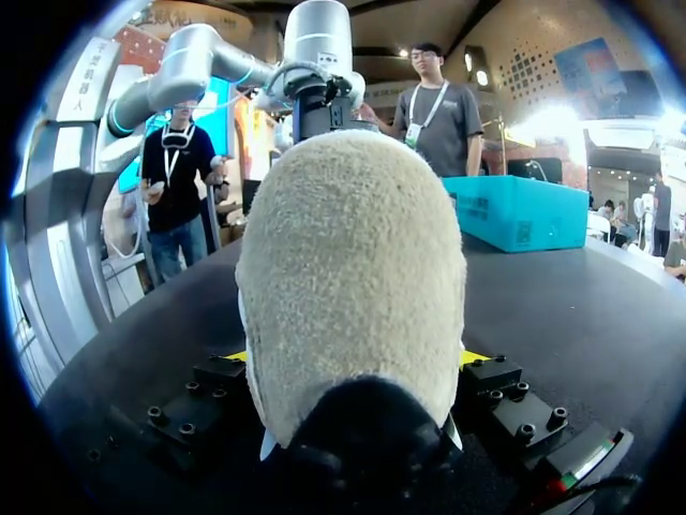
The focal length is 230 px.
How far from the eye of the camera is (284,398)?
4.5 centimetres

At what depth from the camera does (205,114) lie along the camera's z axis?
3.284ft

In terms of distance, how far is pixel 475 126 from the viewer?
35.80 inches

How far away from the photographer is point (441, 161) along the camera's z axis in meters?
1.015

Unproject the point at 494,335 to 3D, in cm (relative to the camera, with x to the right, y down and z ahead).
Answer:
(11.3, 5.9, 15.7)

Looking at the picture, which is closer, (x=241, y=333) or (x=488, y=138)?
(x=241, y=333)

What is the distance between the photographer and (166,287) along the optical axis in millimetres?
292

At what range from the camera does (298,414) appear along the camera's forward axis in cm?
4.4

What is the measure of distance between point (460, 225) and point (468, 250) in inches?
7.15

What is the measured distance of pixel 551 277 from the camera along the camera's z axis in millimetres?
236

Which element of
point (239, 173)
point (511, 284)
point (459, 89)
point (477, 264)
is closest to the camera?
point (511, 284)

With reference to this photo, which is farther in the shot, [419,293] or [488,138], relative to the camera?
[488,138]

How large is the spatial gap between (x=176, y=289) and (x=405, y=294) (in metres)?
0.391

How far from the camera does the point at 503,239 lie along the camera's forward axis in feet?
1.182

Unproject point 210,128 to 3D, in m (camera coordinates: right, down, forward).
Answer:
(-0.987, -0.906, 1.063)

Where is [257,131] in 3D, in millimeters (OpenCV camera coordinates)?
(-2202, -2898, 3968)

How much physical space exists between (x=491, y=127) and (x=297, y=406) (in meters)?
6.775

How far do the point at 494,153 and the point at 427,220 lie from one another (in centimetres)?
664.4

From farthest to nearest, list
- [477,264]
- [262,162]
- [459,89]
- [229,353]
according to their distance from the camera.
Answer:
[262,162] > [459,89] > [477,264] > [229,353]

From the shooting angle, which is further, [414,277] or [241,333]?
[241,333]

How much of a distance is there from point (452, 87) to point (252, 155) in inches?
171.51

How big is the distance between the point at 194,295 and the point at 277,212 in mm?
306

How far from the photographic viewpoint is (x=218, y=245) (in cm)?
136.4
